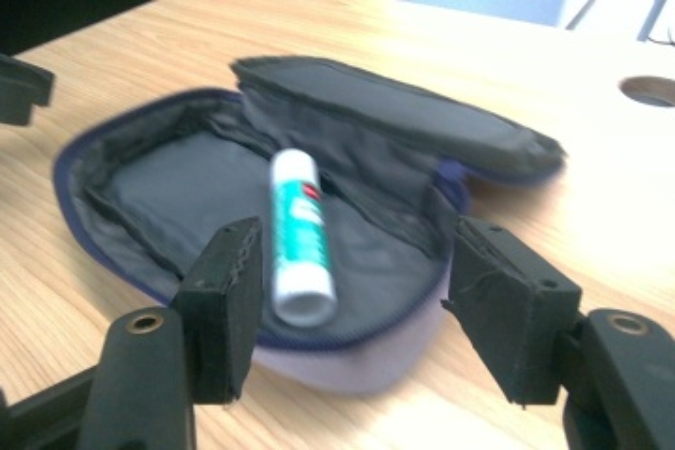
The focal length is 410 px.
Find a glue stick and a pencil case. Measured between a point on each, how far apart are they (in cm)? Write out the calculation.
Glue stick: pixel (302, 291), depth ≈ 16.4 cm
Pencil case: pixel (162, 173), depth ≈ 25.7 cm
Gap across the image ≈ 11.1 cm
Depth gap = 25.7 − 16.4 = 9.3 cm
Straight-line distance = √(gap across the image² + depth gap²) = √(11.1² + 9.3²) = 14.5 cm
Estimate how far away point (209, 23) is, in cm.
45.5
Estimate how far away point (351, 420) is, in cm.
15.8
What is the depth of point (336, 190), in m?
0.237
